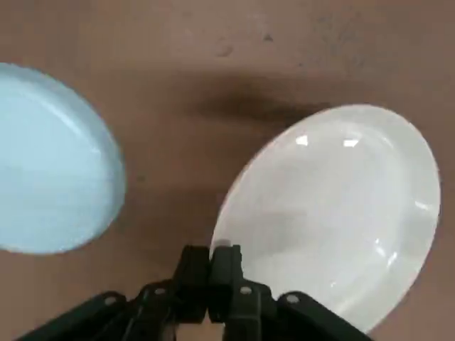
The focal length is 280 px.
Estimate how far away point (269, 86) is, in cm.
22.0
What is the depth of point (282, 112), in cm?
22.8
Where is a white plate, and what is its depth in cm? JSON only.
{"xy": [62, 174], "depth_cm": 22.1}
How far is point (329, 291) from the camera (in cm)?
20.5
